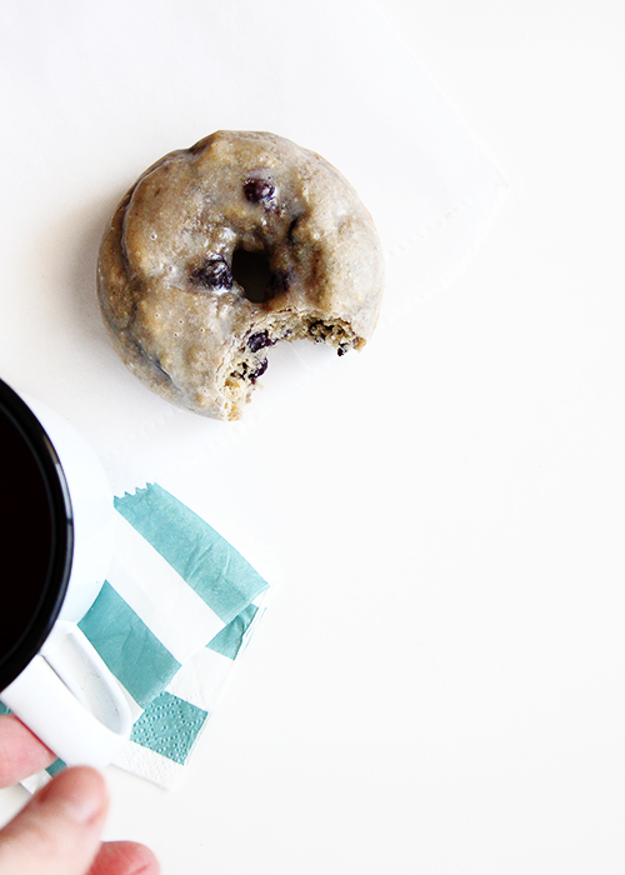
Along the viewing direction, how far away is the paper napkin located at (169, 629)?
A) 52.0 cm B) 15.0 cm C) 28.0 cm
C
Need depth of pixel (493, 68) from the camera.
A) 54.2 cm B) 98.7 cm C) 29.7 cm
C
Estimate depth: pixel (593, 694).
A) 20.3 cm B) 30.5 cm
B
